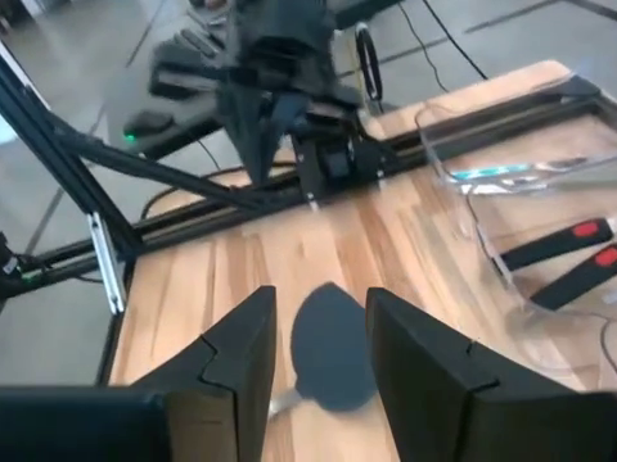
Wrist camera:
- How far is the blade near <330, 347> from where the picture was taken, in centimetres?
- Approximately 42.7 cm
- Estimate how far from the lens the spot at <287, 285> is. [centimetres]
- Approximately 54.6 cm
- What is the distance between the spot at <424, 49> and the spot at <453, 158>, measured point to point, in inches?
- Approximately 96.4 in
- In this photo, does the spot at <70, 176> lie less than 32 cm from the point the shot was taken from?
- No
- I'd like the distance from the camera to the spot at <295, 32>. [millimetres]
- Approximately 311 mm
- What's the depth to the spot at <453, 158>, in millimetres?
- Approximately 630 mm
